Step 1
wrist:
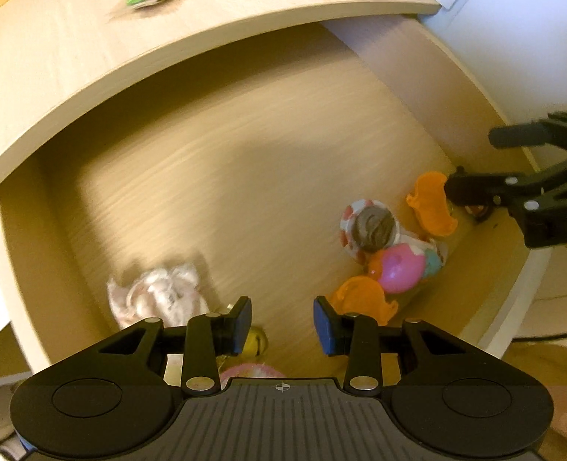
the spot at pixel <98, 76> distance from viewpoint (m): 0.097
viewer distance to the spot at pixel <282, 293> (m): 0.211
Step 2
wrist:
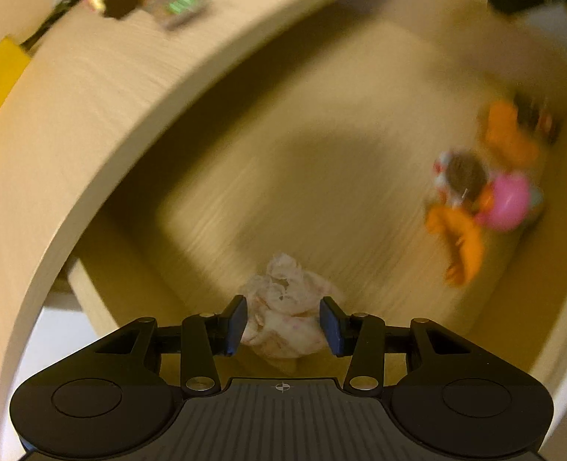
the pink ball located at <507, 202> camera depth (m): 0.143
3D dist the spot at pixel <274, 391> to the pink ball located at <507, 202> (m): 0.187
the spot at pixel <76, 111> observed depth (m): 0.121
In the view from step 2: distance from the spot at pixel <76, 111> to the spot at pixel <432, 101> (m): 0.289
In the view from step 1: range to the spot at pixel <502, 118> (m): 0.197
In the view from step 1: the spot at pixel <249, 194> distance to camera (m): 0.222
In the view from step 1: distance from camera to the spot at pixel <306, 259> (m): 0.220
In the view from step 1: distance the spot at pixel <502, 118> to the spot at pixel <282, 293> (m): 0.276
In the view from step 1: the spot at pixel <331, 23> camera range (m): 0.286
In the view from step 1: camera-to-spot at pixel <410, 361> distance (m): 0.072
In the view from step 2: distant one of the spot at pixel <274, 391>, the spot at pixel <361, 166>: spot at pixel <361, 166>
